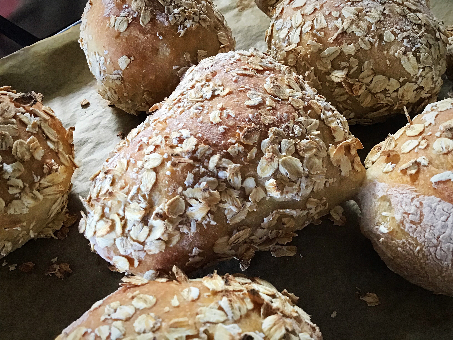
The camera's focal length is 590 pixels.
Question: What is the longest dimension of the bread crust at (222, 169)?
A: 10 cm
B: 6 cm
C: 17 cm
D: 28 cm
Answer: A

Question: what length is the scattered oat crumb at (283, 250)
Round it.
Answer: 1 cm

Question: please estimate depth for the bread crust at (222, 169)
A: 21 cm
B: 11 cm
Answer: A

